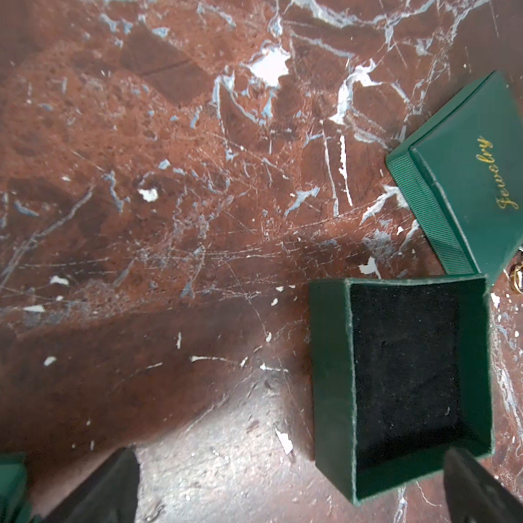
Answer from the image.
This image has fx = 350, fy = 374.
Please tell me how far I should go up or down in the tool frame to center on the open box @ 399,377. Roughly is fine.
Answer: It's 3 cm down in the gripper's frame.
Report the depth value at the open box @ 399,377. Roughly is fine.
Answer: Roughly 16 cm from the viewpoint.
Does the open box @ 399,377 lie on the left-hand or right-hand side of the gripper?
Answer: Right!
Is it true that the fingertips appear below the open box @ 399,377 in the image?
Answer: Yes.
